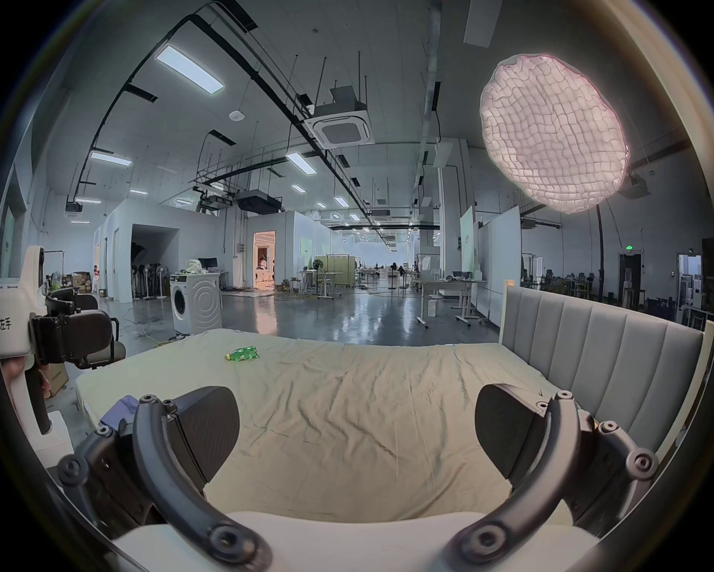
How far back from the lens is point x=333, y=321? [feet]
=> Around 12.0 feet.
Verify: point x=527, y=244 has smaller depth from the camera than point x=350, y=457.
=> No.
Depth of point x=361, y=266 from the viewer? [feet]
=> Approximately 24.7 feet.
